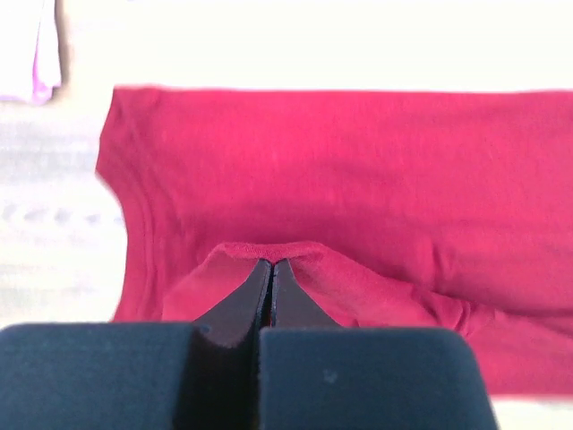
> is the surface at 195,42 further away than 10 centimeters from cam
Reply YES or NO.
YES
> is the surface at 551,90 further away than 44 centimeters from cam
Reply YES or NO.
NO
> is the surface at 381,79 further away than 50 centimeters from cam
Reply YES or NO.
NO
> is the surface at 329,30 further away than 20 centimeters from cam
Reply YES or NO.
YES
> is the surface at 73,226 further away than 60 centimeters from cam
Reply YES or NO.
NO
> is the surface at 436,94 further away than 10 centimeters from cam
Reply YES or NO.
YES
